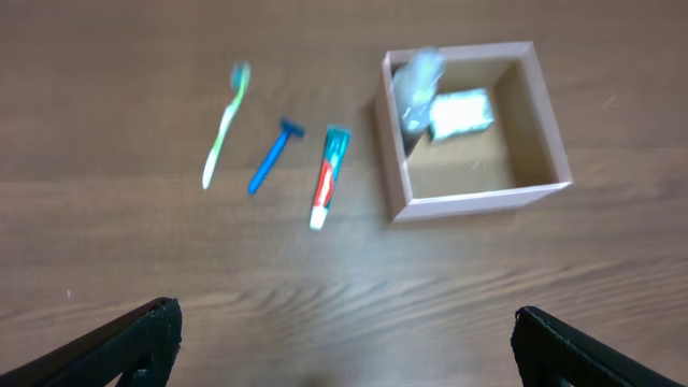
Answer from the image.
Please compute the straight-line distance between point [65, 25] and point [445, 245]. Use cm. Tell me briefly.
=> The straight-line distance between point [65, 25] and point [445, 245] is 63.6 cm.
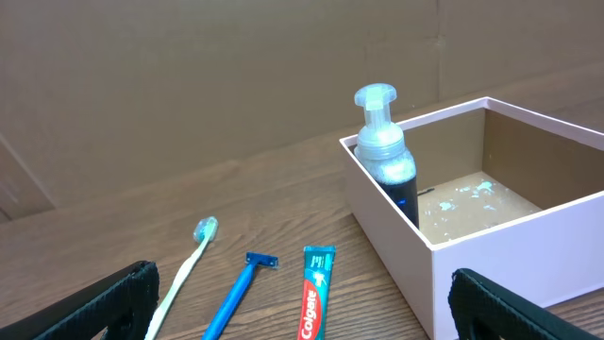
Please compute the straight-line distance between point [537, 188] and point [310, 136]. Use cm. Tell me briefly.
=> The straight-line distance between point [537, 188] and point [310, 136] is 39.1 cm.
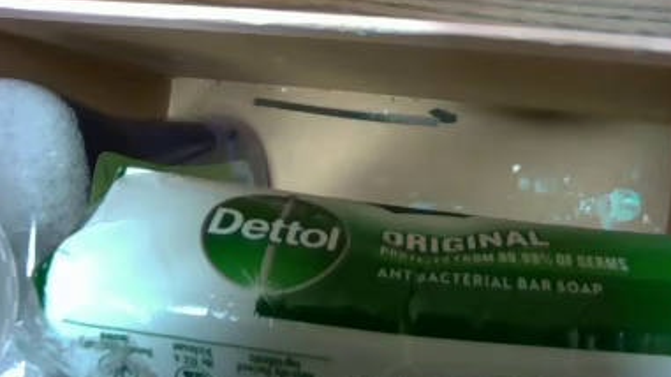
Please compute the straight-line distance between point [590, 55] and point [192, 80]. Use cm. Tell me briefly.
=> The straight-line distance between point [590, 55] and point [192, 80] is 16.6 cm.
